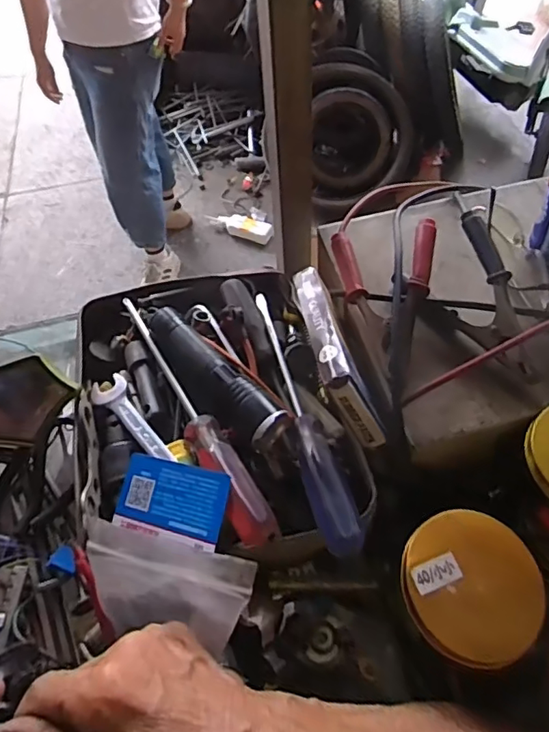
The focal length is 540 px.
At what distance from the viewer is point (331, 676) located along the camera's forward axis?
37.5 cm

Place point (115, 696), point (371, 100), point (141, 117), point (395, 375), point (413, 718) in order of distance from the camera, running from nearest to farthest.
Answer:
1. point (115, 696)
2. point (413, 718)
3. point (395, 375)
4. point (141, 117)
5. point (371, 100)

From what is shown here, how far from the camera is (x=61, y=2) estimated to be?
1286 mm

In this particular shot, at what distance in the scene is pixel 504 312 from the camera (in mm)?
399

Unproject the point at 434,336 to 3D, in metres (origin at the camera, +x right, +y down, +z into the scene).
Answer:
(0.129, -0.027, 0.430)

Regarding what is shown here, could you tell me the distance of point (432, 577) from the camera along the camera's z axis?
35.6 centimetres

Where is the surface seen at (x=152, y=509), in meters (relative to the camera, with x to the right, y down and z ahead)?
(-0.082, 0.093, 0.390)

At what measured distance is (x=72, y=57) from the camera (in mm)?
1439

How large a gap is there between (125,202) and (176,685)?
5.231 feet

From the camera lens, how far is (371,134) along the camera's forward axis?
2011 millimetres

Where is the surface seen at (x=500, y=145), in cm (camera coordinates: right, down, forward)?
(106.1, -104.0, 235.1)

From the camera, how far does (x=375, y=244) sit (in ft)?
1.629

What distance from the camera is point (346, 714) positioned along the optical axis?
0.323m

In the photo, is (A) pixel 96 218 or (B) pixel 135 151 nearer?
(B) pixel 135 151

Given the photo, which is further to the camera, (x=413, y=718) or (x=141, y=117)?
(x=141, y=117)

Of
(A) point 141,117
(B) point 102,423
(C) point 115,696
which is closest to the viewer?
(C) point 115,696

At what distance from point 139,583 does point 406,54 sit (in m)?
2.295

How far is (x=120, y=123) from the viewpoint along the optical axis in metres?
1.467

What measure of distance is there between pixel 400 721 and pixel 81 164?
8.109 ft

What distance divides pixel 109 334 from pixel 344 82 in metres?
1.870

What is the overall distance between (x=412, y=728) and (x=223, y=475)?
0.172 metres

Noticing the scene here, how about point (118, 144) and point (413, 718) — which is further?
point (118, 144)

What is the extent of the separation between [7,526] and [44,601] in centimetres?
6.7
